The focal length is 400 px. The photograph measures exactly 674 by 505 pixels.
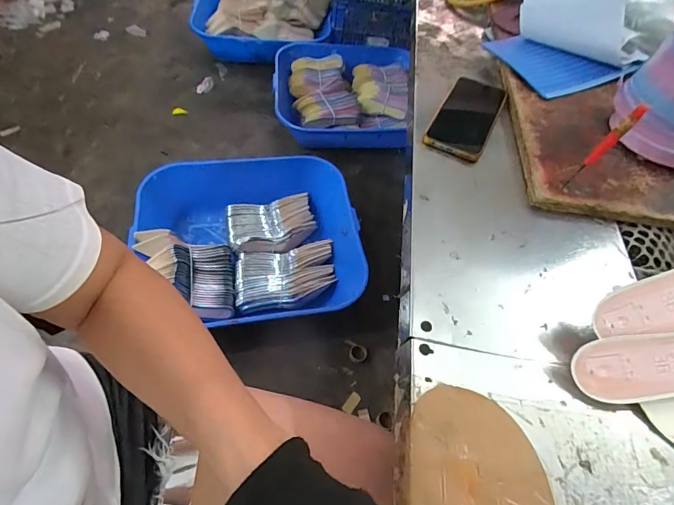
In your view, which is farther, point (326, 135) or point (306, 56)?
point (306, 56)

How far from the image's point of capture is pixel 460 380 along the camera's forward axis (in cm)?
35.5

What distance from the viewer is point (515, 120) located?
53.8 centimetres

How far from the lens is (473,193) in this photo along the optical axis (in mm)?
478

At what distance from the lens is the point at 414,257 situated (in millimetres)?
424

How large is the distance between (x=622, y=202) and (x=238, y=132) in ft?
4.425

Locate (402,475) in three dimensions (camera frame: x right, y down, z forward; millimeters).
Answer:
(50, 174, 328)

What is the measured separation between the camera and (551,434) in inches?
13.38

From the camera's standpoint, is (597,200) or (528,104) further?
(528,104)

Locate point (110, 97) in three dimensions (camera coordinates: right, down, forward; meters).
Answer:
(-0.866, -0.594, 1.438)

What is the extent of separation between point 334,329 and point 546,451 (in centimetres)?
83.2

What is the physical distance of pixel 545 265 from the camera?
17.01 inches

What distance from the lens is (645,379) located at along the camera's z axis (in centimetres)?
34.8

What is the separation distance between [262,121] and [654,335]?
1435mm

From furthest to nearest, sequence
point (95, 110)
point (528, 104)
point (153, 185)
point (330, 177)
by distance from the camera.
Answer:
point (95, 110)
point (330, 177)
point (153, 185)
point (528, 104)

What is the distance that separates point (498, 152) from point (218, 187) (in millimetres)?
917

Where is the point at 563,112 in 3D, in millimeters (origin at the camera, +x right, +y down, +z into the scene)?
(306, -193, 551)

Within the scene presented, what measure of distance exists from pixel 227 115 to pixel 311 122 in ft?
1.201

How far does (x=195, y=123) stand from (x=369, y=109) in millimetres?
685

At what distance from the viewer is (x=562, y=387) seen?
364 mm

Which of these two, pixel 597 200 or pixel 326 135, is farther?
pixel 326 135

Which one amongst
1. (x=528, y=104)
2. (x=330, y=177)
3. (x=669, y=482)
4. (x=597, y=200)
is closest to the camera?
(x=669, y=482)

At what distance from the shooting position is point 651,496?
32.3 centimetres
